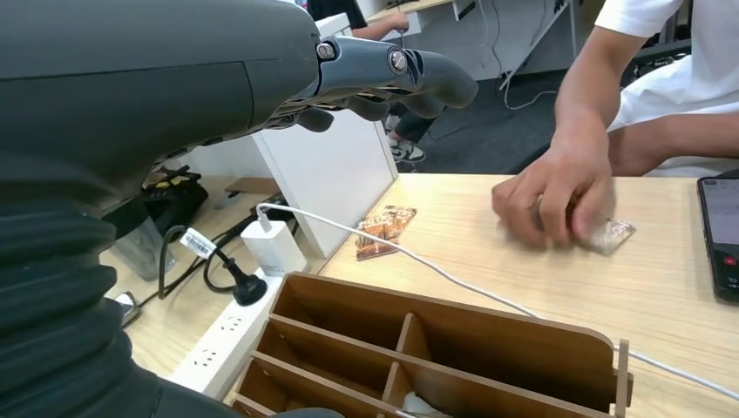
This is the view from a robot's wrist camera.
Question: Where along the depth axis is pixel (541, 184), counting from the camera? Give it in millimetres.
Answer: About 371 mm

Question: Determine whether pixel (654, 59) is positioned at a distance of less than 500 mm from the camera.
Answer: No

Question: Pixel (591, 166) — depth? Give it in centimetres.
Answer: About 36.4 cm

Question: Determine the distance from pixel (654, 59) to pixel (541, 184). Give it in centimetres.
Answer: About 65.5 cm

